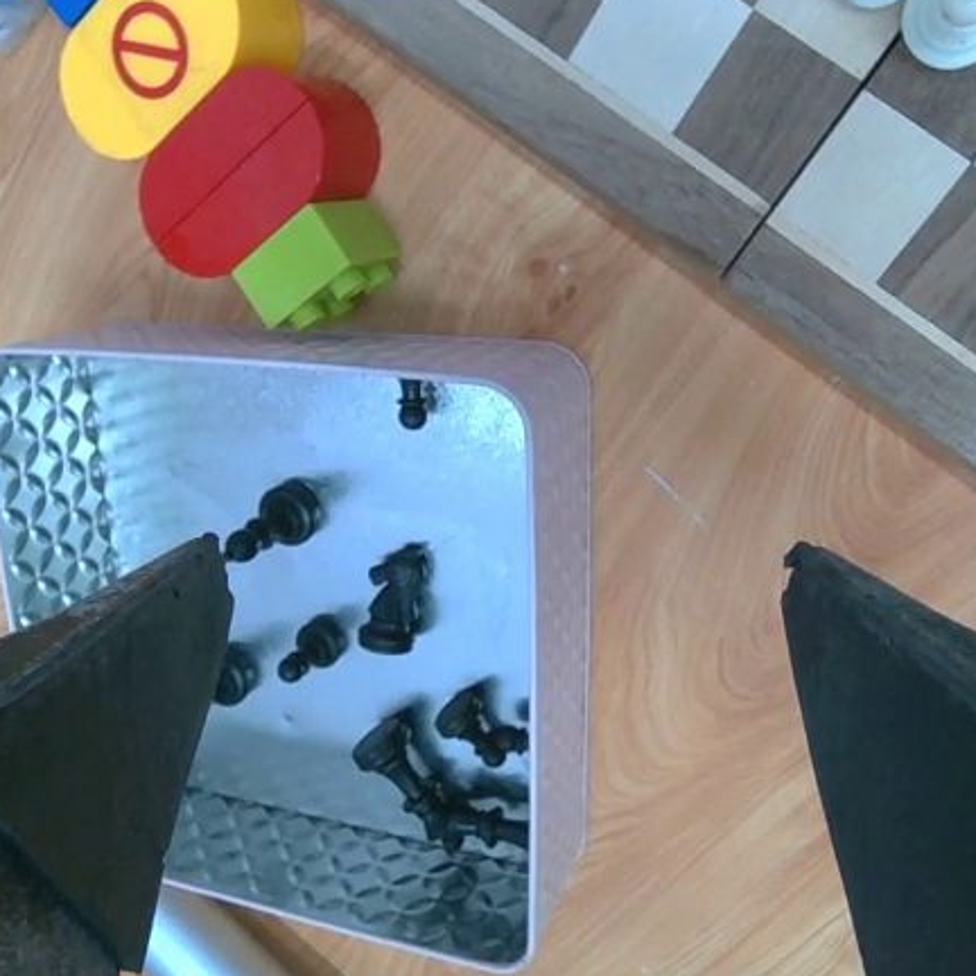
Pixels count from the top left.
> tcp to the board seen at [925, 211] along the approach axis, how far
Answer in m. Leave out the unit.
0.090
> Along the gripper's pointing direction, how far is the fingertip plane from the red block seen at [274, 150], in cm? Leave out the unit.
13.5
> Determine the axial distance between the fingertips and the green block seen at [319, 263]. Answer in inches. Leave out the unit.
4.6
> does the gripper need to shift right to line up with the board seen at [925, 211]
Yes.
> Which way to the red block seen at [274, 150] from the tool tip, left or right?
left
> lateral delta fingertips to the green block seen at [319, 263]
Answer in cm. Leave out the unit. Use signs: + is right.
-5.0
